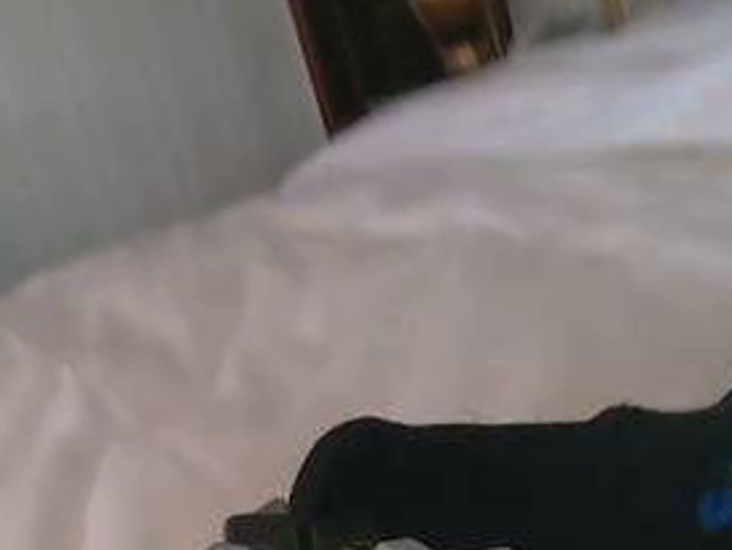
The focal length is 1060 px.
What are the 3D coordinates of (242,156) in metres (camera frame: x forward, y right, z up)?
(3.699, -0.439, 0.417)

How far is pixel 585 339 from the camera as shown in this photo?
63.9cm

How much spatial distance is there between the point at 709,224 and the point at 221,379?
1.199 ft

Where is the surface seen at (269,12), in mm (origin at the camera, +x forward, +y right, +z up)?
(3713, -345, 928)

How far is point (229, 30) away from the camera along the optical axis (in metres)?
3.643

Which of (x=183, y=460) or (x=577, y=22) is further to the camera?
(x=577, y=22)

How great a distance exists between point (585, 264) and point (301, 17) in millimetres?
3021

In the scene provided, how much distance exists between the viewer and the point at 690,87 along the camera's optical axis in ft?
3.398

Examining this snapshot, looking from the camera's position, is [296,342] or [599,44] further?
[599,44]

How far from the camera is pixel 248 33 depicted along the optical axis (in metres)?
3.678

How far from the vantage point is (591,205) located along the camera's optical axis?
2.981ft

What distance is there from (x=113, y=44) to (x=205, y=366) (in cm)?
287.5

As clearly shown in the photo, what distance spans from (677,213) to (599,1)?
70.60 inches

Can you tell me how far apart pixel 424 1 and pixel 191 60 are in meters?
1.252

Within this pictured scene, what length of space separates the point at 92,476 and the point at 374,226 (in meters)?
0.545

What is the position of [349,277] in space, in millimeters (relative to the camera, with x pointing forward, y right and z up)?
(915, -16, -2)

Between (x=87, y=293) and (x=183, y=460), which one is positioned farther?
(x=87, y=293)

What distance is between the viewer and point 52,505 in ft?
1.935

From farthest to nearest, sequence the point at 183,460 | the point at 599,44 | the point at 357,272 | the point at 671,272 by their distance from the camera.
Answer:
1. the point at 599,44
2. the point at 357,272
3. the point at 671,272
4. the point at 183,460

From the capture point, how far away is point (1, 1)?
3253 millimetres

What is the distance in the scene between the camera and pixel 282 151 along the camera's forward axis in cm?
377.4

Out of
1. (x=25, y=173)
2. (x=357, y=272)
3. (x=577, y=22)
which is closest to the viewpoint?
(x=357, y=272)

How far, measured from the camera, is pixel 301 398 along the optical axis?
655mm
